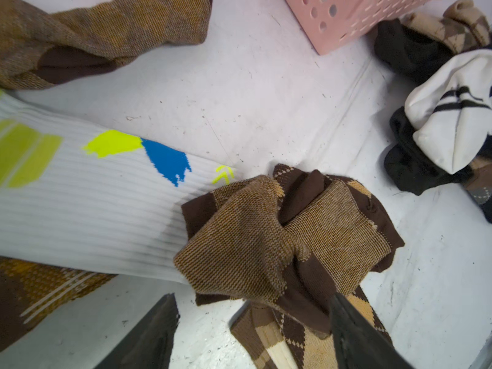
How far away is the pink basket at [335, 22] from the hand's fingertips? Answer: 0.214 m away.
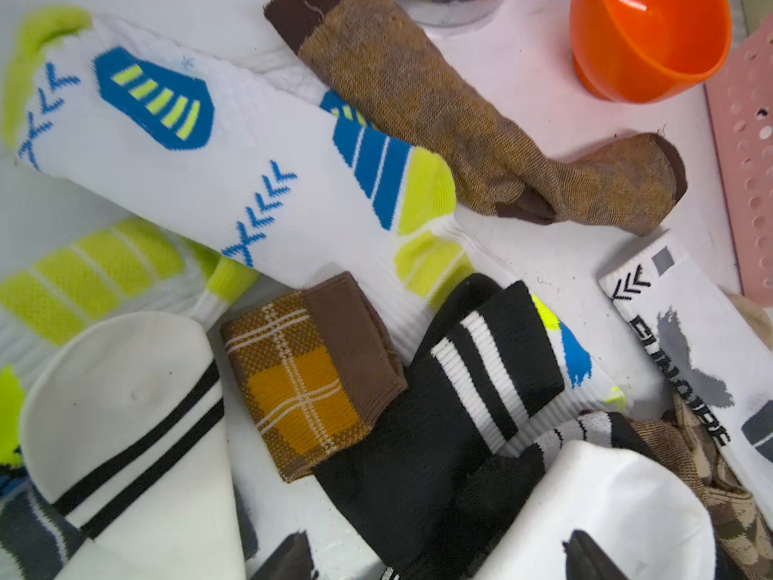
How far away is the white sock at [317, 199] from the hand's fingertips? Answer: 0.152 m away.
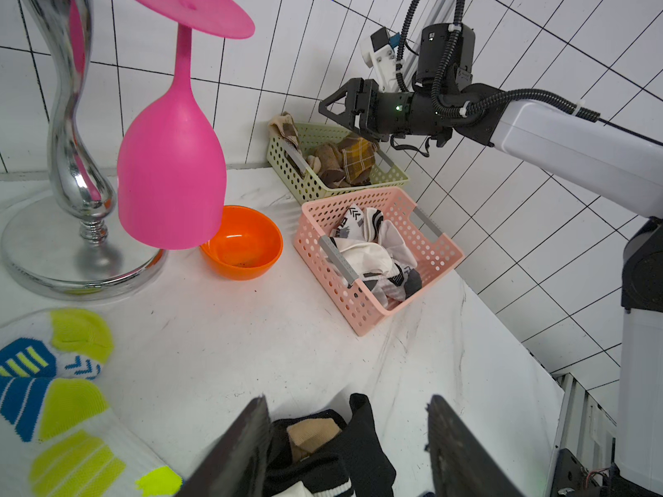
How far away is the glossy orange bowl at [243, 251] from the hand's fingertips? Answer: 0.351 m away.
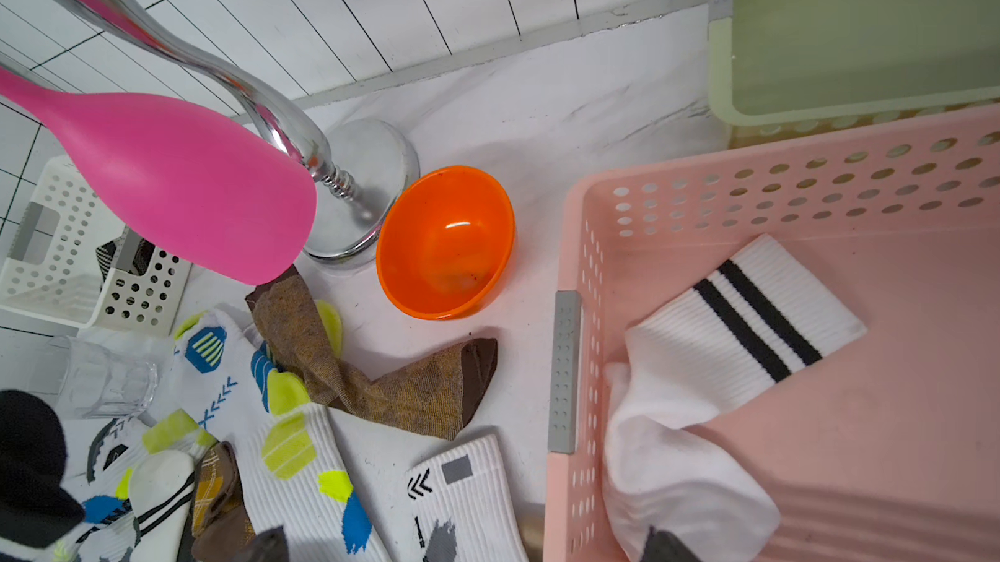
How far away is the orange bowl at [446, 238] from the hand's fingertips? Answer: 0.268 m away.
